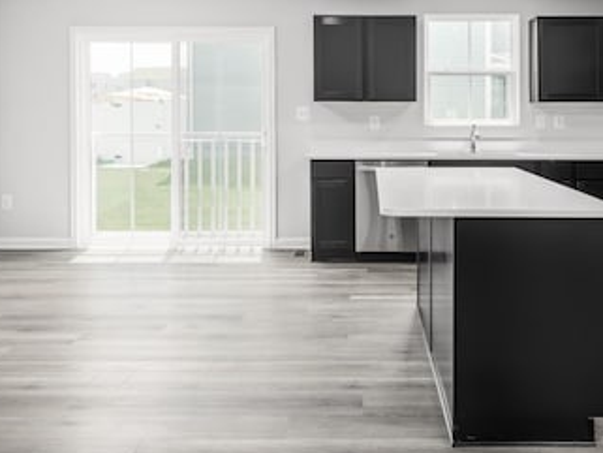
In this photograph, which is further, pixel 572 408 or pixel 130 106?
pixel 130 106

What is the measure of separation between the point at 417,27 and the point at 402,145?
40.8 inches

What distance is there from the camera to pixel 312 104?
723cm

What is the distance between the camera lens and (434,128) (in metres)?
7.17

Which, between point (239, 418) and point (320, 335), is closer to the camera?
point (239, 418)

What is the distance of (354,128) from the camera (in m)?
7.25

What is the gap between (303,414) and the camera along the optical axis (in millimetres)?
3204

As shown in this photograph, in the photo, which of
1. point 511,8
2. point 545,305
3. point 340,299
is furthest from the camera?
point 511,8

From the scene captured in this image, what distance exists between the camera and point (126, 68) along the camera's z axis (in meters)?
7.42

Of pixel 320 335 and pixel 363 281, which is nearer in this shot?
pixel 320 335

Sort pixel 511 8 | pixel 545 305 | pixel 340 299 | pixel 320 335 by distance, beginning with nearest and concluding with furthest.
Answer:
pixel 545 305, pixel 320 335, pixel 340 299, pixel 511 8

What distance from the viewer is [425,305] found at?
416cm

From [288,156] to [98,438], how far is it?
453 cm

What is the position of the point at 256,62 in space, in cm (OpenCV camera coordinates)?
(-39, -144, 728)

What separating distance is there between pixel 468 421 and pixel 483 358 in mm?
229

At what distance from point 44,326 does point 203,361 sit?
1.22m

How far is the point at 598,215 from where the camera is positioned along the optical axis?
265 centimetres

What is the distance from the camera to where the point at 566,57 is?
6712mm

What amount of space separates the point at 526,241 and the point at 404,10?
4.70 m

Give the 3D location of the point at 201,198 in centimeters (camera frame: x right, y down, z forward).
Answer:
(-88, -26, 750)

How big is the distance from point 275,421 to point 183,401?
459 mm

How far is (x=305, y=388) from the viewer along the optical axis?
3525 mm

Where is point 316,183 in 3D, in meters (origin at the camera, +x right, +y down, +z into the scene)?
(0.13, -0.35, 6.73)
